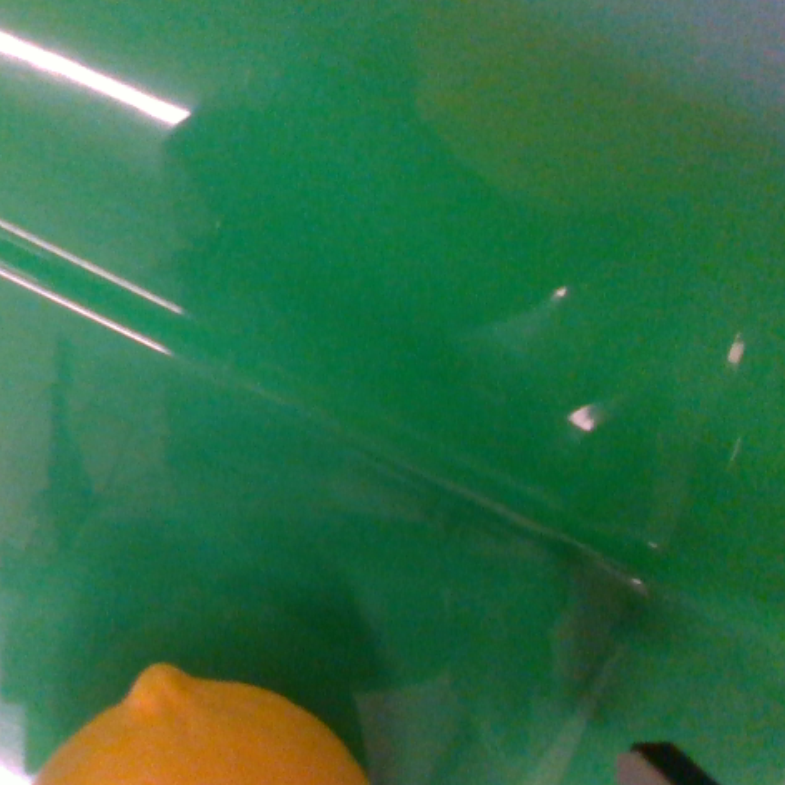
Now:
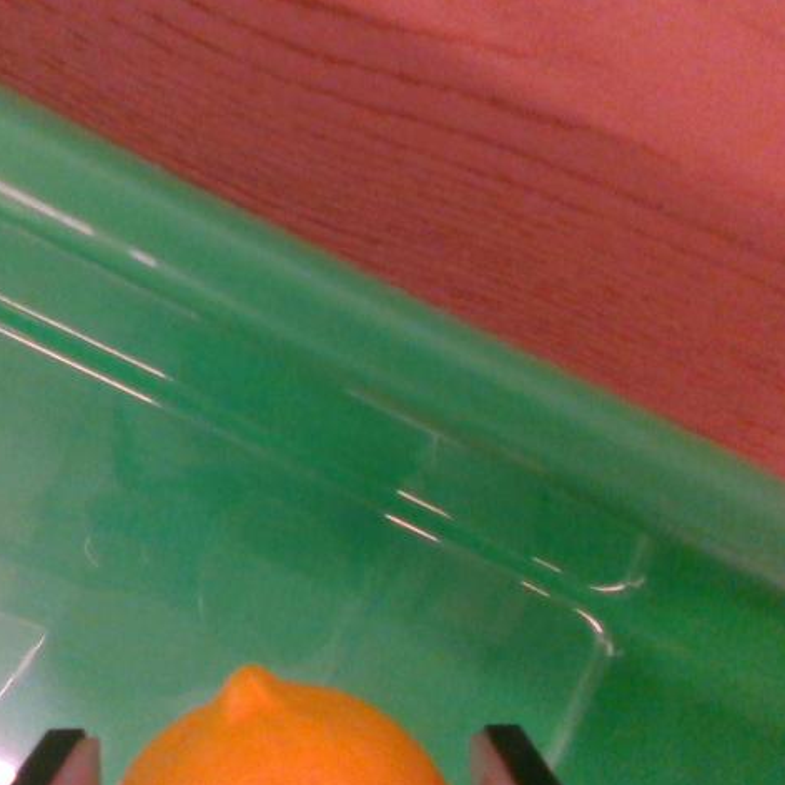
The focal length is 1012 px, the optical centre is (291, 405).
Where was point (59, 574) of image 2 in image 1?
[16, 605]
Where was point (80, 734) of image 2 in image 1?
on the gripper
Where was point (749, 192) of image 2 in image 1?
out of view
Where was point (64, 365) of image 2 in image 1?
[23, 293]
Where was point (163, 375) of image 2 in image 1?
[171, 309]
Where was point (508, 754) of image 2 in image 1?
on the gripper
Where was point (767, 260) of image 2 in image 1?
out of view
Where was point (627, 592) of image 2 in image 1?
out of view
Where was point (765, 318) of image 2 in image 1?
out of view
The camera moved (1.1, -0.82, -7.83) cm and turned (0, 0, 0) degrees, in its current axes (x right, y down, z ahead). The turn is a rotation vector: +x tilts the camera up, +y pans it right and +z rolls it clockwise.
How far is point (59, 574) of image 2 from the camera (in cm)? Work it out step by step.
In image 1: (16, 605)
Lens distortion: small
Corrected for the turn = (16, 605) rotated by (0, 0, 0) degrees = (16, 605)
Shift in x = 16 − 59 = -43 px
Pixels from centre = 16 − 291 = -275 px
Depth = (focal length × move right − pixels from centre × move ahead) / shift = (1012 × 1.1 − (-275) × (-7.83)) / (-43) = (1113.2 − 2153.25) / (-43) = -1040.05 / (-43) = 24.2 cm
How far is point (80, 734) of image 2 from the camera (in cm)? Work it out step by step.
In image 1: it moves with the camera, so can't triangulate
Depth by eye ≈ 14.7 cm
